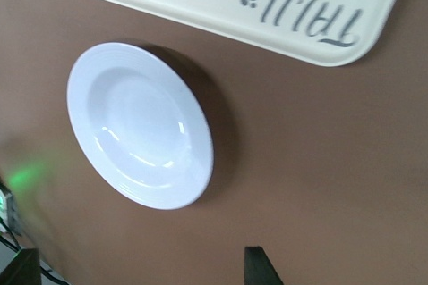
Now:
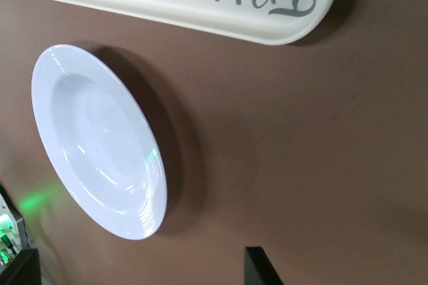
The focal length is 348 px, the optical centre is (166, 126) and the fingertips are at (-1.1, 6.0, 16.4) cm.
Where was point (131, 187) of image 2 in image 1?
[164, 165]
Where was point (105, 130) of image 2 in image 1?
[141, 116]
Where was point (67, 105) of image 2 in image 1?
[103, 93]
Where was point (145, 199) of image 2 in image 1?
[181, 176]
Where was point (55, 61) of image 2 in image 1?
[106, 55]
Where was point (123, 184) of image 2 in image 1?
[155, 162]
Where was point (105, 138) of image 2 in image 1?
[139, 122]
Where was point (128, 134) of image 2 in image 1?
[172, 121]
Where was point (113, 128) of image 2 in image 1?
[153, 115]
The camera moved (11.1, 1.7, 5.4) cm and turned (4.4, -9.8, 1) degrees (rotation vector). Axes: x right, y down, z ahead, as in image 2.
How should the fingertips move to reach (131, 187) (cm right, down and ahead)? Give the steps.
Same point in image 1: (164, 165)
Lens distortion: small
With the camera's turn undone = (164, 165) rotated by (-4.4, 9.8, -1) degrees = (225, 193)
Shift in x = 225 - 131 = 94 px
Pixels from centre = 225 - 166 = 59 px
Depth = (focal length * move right - pixels from centre * move ahead) / shift = (348 * 11.1 - 59 * 5.4) / 94 = (3862.8 - 318.6) / 94 = 3544.2 / 94 = 37.7 cm
Right of the camera = (x - centre x) * depth / focal length = (131 - 166) * 37.7 / 348 = -3.8 cm
Down from the camera = (y - centre y) * depth / focal length = (187 - 126) * 37.7 / 348 = 6.6 cm
Offset = (right, down, depth) - fingertips = (-3.8, 6.6, 37.7) - (-1.1, 6.0, 16.4) = (-2.7, 0.6, 21.3) cm
Is that point where the fingertips would close? no
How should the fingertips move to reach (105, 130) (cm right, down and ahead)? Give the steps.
Same point in image 1: (141, 116)
Lens distortion: small
With the camera's turn undone = (141, 116) rotated by (-4.4, 9.8, -1) degrees = (201, 143)
Shift in x = 201 - 105 = 96 px
Pixels from centre = 201 - 166 = 35 px
Depth = (focal length * move right - pixels from centre * move ahead) / shift = (348 * 11.1 - 35 * 5.4) / 96 = (3862.8 - 189) / 96 = 3673.8 / 96 = 38.3 cm
Right of the camera = (x - centre x) * depth / focal length = (105 - 166) * 38.3 / 348 = -6.7 cm
Down from the camera = (y - centre y) * depth / focal length = (130 - 126) * 38.3 / 348 = 0.4 cm
Offset = (right, down, depth) - fingertips = (-6.7, 0.4, 38.3) - (-1.1, 6.0, 16.4) = (-5.6, -5.6, 21.9) cm
Is that point where the fingertips would close? no
